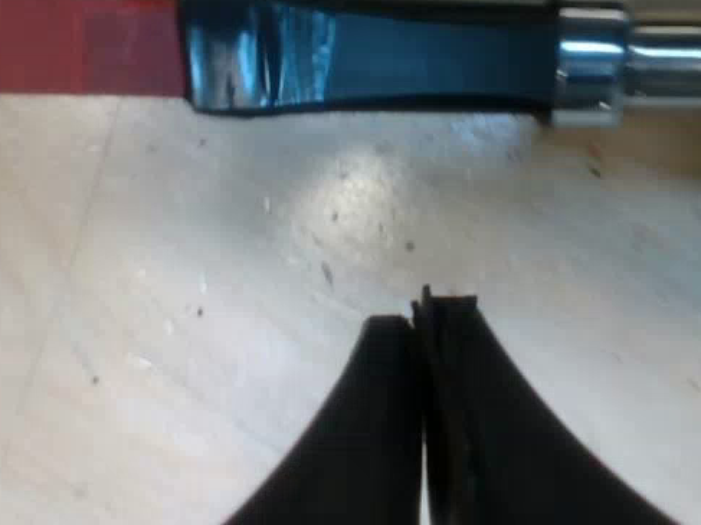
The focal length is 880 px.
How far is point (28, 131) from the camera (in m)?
0.211
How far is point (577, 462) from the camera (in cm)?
7.9
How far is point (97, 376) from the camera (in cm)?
22.3
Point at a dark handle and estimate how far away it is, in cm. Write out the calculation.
Position in the image: (267, 49)
Endpoints: (186, 48), (556, 48)
Apparent span = 556 − 186 = 370 px
True span ≈ 7.0 cm
Distance from the camera = focal length × true span ÷ apparent span = 880 × 7.0 ÷ 370 = 16.6 cm
